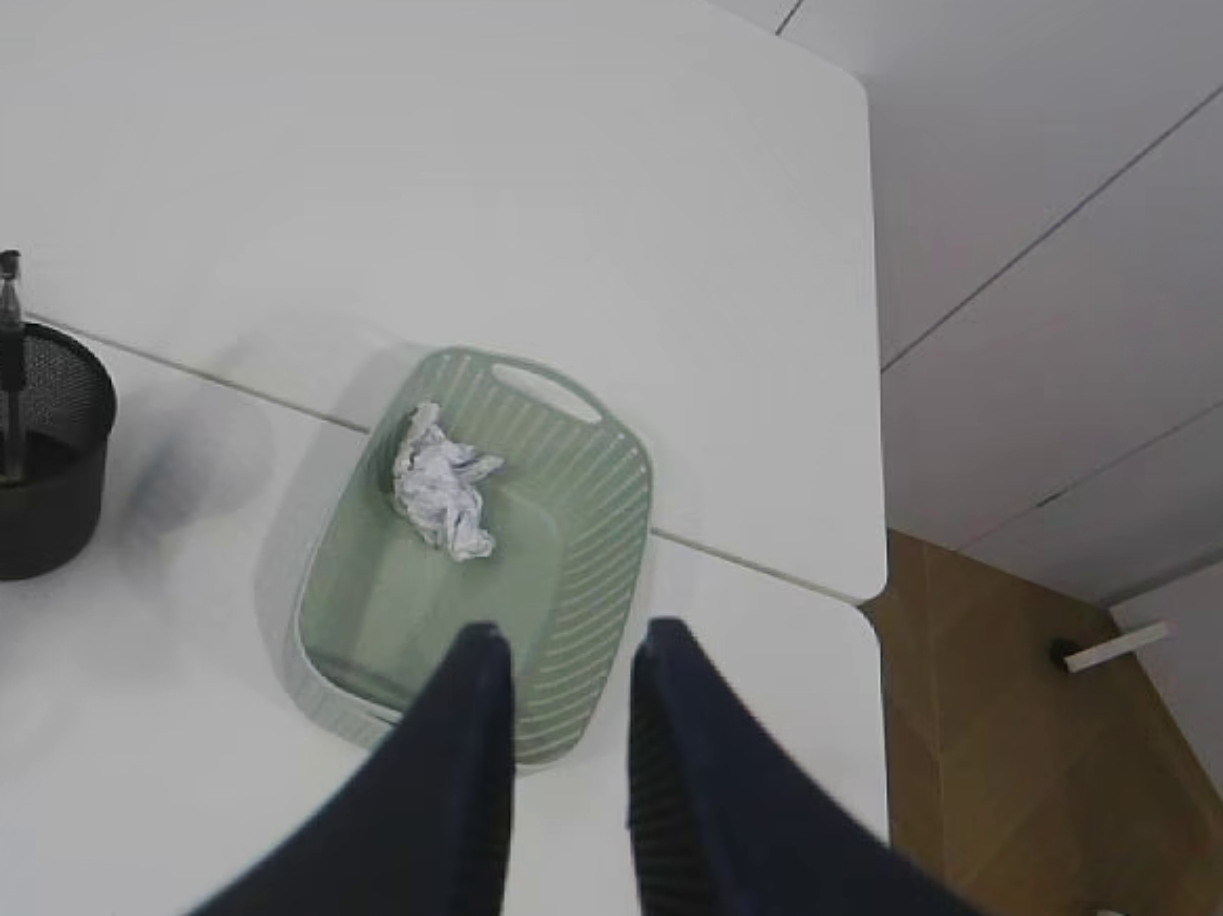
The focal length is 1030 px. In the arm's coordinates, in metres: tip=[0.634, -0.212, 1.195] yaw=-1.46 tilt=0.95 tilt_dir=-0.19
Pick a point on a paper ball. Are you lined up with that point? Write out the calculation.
Paper ball: pixel (444, 486)
Spot straight below the gripper: (194, 881)
Error right in the image ≈ 0.095 m
Error up in the image ≈ 0.194 m
Image right, in the arm's axes = (cos(yaw), sin(yaw)) = (cos(-1.46), sin(-1.46)) = (0.111, -0.994)
Image up, in the arm's axes = (-sin(yaw), cos(yaw)) = (0.994, 0.111)
Move = error right × image right + error up × image up = 0.095 × (0.111, -0.994) + 0.194 × (0.994, 0.111) = (0.203, -0.073) m
Target = tip + move = (0.634, -0.212) + (0.203, -0.073) = (0.837, -0.285) m
Length of the move = √(0.203² + (-0.073)²) = 0.216 m
Lined up (within 0.02 m)? 0.216 ≥ 0.02, so no
